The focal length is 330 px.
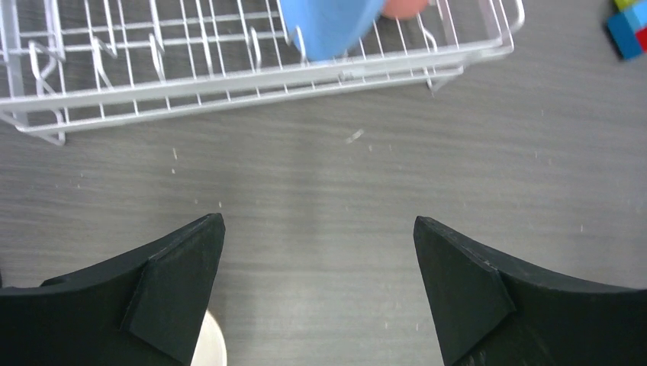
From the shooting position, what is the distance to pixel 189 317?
0.369 ft

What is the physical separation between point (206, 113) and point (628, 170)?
0.54 m

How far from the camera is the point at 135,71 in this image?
0.32 metres

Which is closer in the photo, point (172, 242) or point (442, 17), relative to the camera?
point (172, 242)

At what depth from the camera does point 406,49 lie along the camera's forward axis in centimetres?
39.2

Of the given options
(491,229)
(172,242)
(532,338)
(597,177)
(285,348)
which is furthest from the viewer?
(597,177)

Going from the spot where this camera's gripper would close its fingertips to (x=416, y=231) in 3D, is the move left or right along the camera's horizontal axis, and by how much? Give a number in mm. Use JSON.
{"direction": "right", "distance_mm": 45}

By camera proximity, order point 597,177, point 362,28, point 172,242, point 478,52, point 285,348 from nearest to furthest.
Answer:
point 172,242 → point 362,28 → point 478,52 → point 285,348 → point 597,177

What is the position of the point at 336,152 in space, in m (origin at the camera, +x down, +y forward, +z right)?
(-0.034, 0.357, 0.014)

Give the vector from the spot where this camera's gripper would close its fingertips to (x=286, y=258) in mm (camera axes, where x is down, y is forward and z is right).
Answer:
(57, 182, -34)

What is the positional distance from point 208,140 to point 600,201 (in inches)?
19.05

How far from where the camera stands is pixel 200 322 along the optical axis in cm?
12.3

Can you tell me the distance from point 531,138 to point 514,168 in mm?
48

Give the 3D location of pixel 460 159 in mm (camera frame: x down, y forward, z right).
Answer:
(-28, 386, 161)

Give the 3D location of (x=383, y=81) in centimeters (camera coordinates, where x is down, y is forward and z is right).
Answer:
(-9.6, 31.2, 5.7)

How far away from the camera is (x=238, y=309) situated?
0.32m

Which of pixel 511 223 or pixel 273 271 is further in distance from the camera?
pixel 511 223

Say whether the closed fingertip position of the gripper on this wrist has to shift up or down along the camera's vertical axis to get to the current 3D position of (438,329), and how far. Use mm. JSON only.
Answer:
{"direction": "down", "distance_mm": 35}

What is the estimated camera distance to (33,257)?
0.29m

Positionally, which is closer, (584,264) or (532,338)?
(532,338)

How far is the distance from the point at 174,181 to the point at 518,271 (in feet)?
1.01

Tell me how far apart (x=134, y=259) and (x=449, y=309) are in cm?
9.8

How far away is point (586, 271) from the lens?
0.40 meters

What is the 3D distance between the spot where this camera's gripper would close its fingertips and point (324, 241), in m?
0.20

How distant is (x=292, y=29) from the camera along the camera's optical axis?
0.30 metres

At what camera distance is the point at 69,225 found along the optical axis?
29.6 cm

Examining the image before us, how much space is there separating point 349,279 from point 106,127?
0.923 feet
